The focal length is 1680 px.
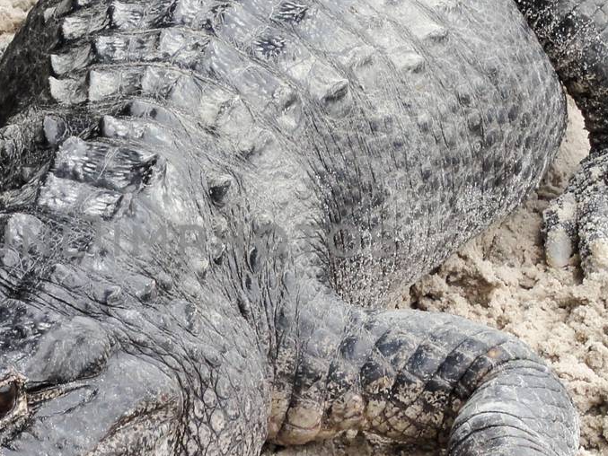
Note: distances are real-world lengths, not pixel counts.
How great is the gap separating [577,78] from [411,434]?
4.94ft

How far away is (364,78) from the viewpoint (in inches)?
175

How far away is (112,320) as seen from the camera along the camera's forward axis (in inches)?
137

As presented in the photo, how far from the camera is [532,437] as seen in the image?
388 cm

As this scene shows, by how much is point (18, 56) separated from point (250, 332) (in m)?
1.25

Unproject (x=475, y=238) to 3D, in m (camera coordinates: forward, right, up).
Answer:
(4.93, 0.50, -0.03)

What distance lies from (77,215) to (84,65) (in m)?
0.75

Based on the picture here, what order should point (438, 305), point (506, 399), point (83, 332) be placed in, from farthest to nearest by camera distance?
point (438, 305) > point (506, 399) > point (83, 332)

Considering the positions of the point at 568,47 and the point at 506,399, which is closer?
the point at 506,399

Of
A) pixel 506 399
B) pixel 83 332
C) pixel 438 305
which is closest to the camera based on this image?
pixel 83 332

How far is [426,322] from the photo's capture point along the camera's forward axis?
165 inches

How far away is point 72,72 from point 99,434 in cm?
124

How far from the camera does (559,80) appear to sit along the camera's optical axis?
5175 millimetres

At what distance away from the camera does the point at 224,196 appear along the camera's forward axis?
389 centimetres

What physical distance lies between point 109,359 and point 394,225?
4.31 feet

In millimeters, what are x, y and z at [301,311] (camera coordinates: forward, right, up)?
(4059, -7, -201)

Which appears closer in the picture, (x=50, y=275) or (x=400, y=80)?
(x=50, y=275)

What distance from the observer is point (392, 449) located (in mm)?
4211

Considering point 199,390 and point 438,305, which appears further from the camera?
point 438,305

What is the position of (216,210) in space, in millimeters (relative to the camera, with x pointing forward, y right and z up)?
(3878, -202, 41)

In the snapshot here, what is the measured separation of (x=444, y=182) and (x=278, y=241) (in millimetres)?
720

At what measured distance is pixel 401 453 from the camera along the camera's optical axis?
165 inches

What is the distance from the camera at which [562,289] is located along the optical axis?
4.71 m
